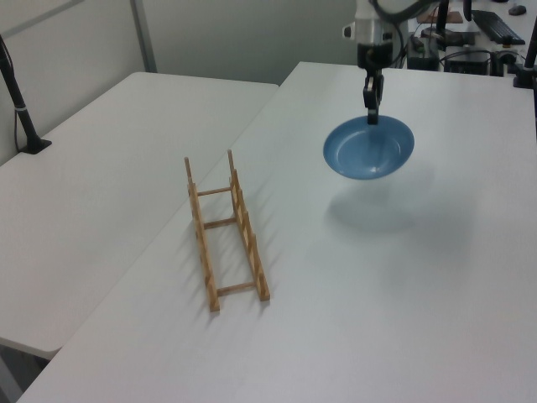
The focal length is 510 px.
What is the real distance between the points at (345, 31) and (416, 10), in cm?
24.5
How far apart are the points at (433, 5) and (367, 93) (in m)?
0.21
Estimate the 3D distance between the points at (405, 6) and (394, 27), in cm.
15.1
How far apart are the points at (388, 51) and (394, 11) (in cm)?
16.0
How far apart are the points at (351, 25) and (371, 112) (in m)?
0.20
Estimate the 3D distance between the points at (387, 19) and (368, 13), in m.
0.10
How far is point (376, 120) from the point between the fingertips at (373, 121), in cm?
1.3
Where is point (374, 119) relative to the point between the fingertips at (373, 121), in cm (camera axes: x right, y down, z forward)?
-0.2, -0.1, -1.9
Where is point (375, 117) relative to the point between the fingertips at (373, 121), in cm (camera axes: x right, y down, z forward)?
0.0, -0.5, -1.9
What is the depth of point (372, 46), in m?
1.13
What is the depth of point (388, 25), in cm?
106.1
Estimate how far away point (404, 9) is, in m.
0.93
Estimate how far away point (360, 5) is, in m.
1.06
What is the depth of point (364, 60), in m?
1.11
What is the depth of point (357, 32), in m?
1.09
